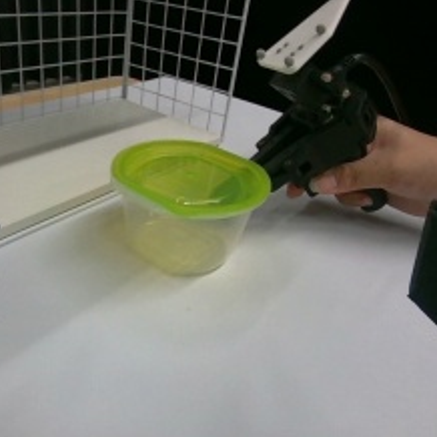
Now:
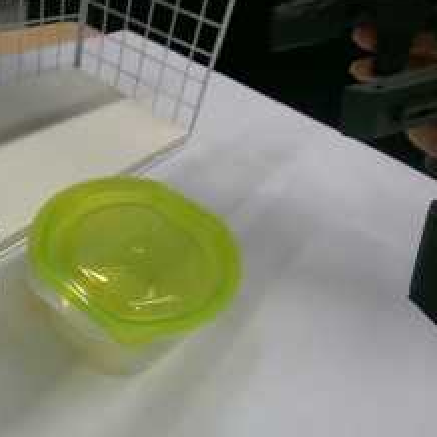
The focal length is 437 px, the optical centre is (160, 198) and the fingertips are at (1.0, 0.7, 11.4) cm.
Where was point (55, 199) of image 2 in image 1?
[122, 152]
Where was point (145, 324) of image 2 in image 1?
[197, 207]
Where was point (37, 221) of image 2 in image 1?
[113, 165]
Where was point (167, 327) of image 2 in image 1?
[214, 209]
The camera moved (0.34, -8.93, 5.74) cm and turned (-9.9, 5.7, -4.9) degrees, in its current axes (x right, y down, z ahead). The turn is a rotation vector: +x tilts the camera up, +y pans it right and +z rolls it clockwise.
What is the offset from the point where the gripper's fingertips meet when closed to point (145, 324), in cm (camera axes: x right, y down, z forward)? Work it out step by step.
In image 1: (197, 207)
Lens distortion: small
Corrected for the turn = (197, 207) rotated by (9.9, -5.7, 4.9) degrees = (156, 132)
Disparity in y = 132 − 324 = -192 px
Pixels from centre = 132 − 198 = -66 px
Depth = (focal length × move down − pixels from centre × move ahead) / disparity = (437 × (-8.93) − (-66) × 5.74) / (-192) = (-3902.41 − (-378.84)) / (-192) = -3523.57 / (-192) = 18.4 cm
Right of the camera = (x − centre x) × depth / focal length = (145 − 160) × 18.4 / 437 = -0.6 cm
Down from the camera = (y − centre y) × depth / focal length = (324 − 198) × 18.4 / 437 = 5.3 cm
Offset = (right, down, depth) − fingertips = (-0.6, 5.3, 18.4) − (1.0, 0.7, 11.4) = (-1.6, 4.6, 7.0) cm
Would closing now pinch that exact spot? no
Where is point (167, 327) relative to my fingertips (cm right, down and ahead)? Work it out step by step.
In image 1: (214, 209)
Lens distortion: small
Corrected for the turn = (214, 209) rotated by (9.9, -5.7, 4.9) degrees = (173, 136)
Disparity in y = 136 − 327 = -191 px
Pixels from centre = 136 − 198 = -62 px
Depth = (focal length × move down − pixels from centre × move ahead) / disparity = (437 × (-8.93) − (-62) × 5.74) / (-191) = (-3902.41 − (-355.88)) / (-191) = -3546.53 / (-191) = 18.6 cm
Right of the camera = (x − centre x) × depth / focal length = (167 − 160) × 18.6 / 437 = 0.3 cm
Down from the camera = (y − centre y) × depth / focal length = (327 − 198) × 18.6 / 437 = 5.5 cm
Offset = (right, down, depth) − fingertips = (0.3, 5.5, 18.6) − (1.0, 0.7, 11.4) = (-0.7, 4.8, 7.2) cm
Would closing now pinch that exact spot? no
